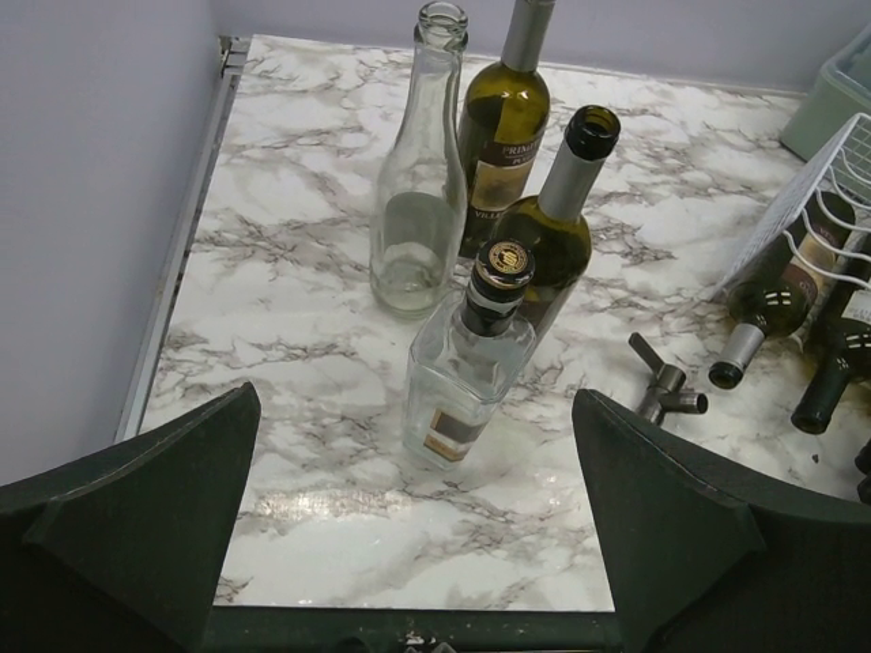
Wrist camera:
In camera coordinates, the olive-green wine bottle @ (546, 221) has a depth of 350 mm.
For alignment with the olive-green wine bottle @ (546, 221), the direction of travel is right.
